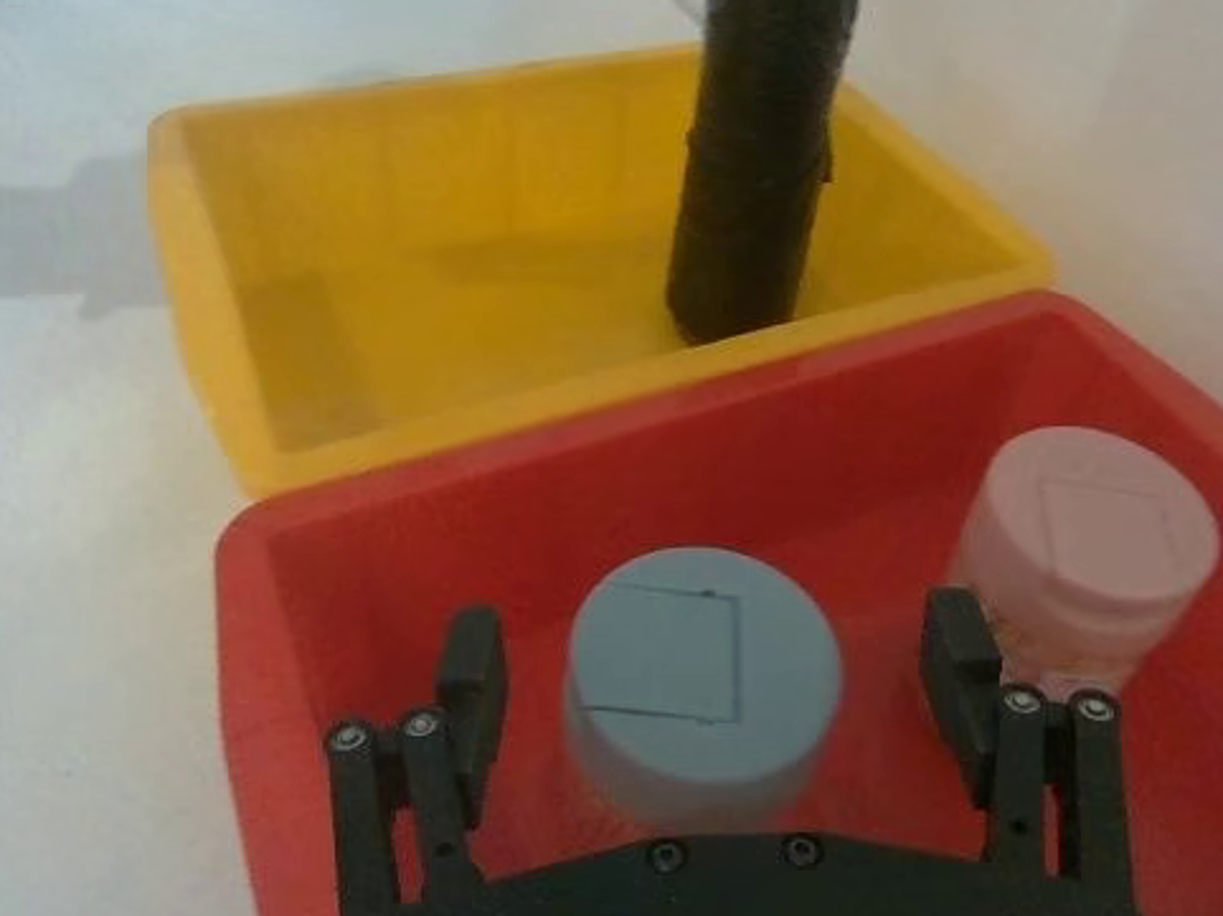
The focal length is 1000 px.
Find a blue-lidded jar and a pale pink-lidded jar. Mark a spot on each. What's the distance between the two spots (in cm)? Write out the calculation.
Blue-lidded jar: at (701, 671), depth: about 17.7 cm
Pale pink-lidded jar: at (1079, 546), depth: about 20.3 cm
Offset in the image plane: about 8.0 cm
Depth offset = 20.3 - 17.7 = 2.6 cm
Straight-line distance = sqrt(offset in the image plane^2 + depth offset^2) = sqrt(8.0^2 + 2.6^2) = 8.4 cm
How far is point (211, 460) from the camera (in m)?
0.30
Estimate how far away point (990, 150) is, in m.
0.39
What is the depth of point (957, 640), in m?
0.16
